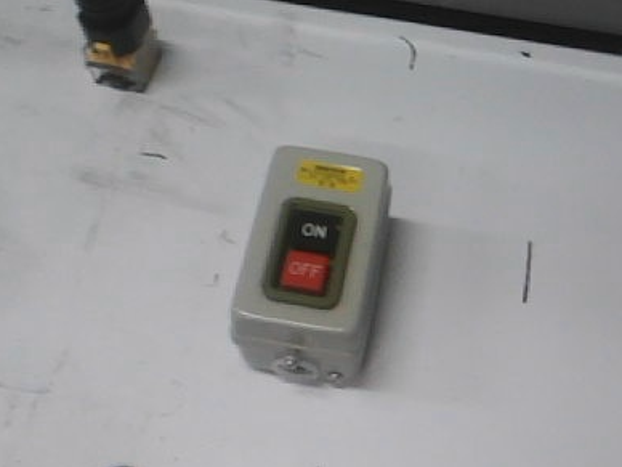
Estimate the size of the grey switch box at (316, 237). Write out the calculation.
Actual size ≈ 10.5 cm
Edges: (290, 378), (332, 153)
Apparent size = √((332 - 290)² + (378 - 153)²) = 229 px
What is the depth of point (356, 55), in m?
0.471
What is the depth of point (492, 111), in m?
0.456
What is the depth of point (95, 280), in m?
0.384
